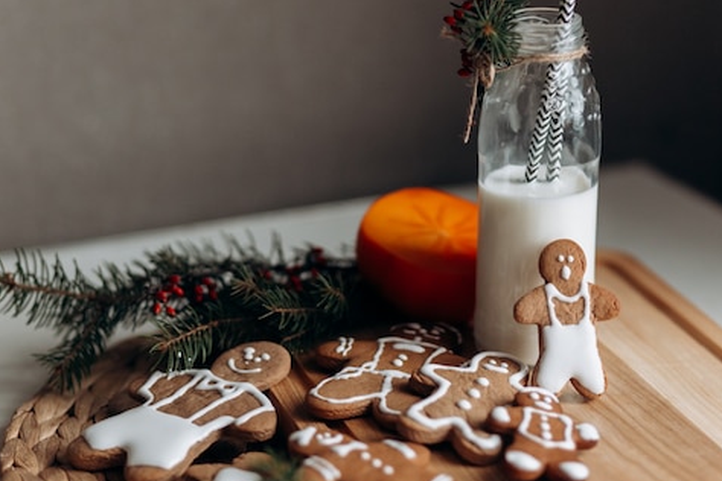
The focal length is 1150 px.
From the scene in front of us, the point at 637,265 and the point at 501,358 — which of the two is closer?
the point at 501,358

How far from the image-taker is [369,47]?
1.41 meters

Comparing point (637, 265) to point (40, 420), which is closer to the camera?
point (40, 420)

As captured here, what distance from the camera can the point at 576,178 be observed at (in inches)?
37.4

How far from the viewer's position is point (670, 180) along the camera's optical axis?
1.47 metres

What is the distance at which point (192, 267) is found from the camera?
3.57ft

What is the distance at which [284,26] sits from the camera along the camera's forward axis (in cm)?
138

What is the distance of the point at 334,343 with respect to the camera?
3.24ft

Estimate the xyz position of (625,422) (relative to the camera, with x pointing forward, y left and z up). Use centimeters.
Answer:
(87, -20, -14)

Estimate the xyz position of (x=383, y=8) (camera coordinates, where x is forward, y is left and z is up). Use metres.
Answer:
(1.40, -0.03, 0.28)

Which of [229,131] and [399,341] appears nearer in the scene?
[399,341]

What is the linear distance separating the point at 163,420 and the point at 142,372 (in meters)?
0.16

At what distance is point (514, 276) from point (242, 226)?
1.76 ft

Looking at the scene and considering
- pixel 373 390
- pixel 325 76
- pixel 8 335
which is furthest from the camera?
pixel 325 76

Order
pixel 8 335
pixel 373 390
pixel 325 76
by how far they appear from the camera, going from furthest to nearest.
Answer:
pixel 325 76, pixel 8 335, pixel 373 390

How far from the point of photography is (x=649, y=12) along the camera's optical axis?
145 cm

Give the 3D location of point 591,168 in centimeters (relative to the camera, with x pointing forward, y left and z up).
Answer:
(96, -19, 6)

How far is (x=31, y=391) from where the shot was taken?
40.4 inches

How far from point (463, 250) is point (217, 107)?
48 centimetres

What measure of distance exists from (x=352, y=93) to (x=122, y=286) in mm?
475

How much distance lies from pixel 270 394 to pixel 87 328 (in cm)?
19

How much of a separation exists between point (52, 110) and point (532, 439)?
2.55 ft

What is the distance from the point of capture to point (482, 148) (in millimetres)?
966
